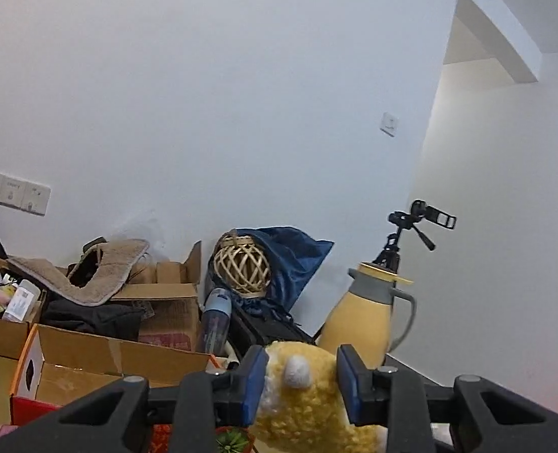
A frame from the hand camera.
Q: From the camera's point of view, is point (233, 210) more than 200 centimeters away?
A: No
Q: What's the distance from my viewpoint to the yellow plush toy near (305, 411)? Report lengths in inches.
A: 5.1 inches
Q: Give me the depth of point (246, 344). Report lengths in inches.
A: 31.3 inches
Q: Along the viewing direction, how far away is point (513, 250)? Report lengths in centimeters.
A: 206.6 centimeters
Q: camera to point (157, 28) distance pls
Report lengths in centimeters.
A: 106.8 centimeters
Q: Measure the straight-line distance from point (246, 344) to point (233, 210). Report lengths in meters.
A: 0.581 meters
